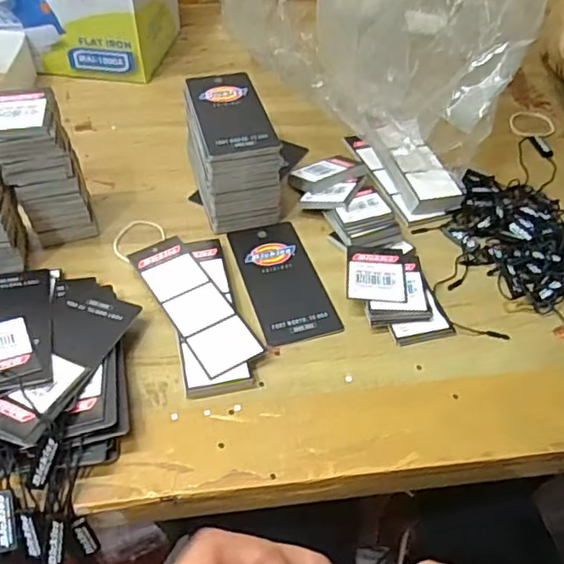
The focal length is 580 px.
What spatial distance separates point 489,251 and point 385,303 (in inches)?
3.92

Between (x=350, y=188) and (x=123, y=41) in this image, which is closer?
(x=350, y=188)

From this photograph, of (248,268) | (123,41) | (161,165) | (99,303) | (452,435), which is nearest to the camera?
(452,435)

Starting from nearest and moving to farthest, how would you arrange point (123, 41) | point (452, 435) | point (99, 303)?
point (452, 435)
point (99, 303)
point (123, 41)

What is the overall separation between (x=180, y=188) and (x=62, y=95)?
0.190 metres

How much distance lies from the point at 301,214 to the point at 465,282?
0.130 metres

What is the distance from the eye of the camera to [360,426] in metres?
0.314

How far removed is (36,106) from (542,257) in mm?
339

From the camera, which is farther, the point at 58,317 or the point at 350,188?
the point at 350,188

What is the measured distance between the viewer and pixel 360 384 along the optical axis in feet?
1.088

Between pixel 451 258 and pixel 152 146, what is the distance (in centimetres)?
26.5

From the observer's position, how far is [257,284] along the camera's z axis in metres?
0.385

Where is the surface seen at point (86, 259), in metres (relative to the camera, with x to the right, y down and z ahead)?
(-0.134, -0.015, 0.399)

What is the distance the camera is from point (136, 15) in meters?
0.528

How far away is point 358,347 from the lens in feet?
1.151

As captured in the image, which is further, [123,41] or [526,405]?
[123,41]

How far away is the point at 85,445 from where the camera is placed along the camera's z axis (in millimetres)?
289

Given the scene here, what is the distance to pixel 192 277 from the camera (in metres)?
0.377

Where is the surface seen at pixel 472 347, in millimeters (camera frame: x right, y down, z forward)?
(116, 40, 352)

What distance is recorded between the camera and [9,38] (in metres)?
0.551

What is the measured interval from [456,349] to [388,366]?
4.5cm

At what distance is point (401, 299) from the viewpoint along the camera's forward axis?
1.182 feet

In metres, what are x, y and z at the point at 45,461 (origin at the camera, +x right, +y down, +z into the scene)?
(-0.113, 0.086, 0.276)
